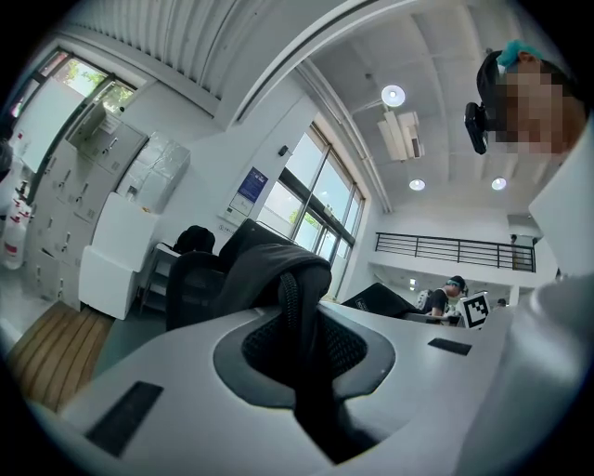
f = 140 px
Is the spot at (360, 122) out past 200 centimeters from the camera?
yes
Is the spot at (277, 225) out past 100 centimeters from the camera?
yes
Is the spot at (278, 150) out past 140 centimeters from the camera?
yes
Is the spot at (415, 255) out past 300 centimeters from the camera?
yes
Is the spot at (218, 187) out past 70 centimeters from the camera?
yes
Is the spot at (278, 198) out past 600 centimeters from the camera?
no
